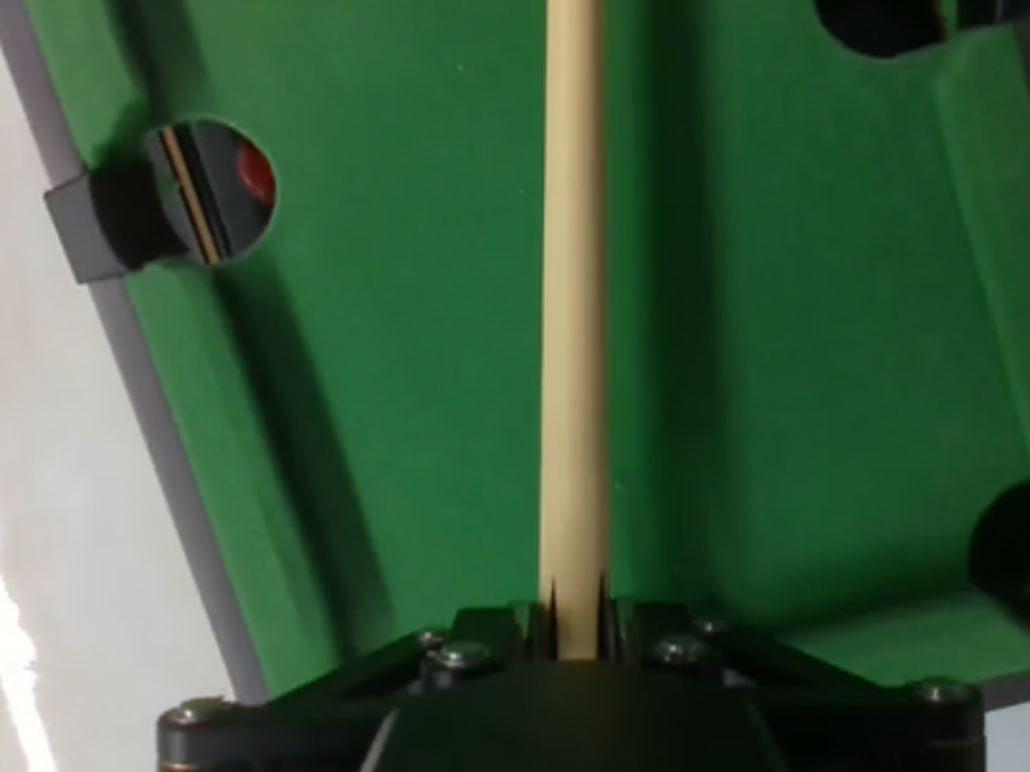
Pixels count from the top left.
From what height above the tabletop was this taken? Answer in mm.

336 mm

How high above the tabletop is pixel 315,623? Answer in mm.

71 mm

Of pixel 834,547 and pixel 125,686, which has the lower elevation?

pixel 125,686

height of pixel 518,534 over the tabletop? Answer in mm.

59 mm

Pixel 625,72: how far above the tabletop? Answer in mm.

57 mm

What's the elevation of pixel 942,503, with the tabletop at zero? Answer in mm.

61 mm

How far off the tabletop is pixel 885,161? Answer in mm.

59 mm

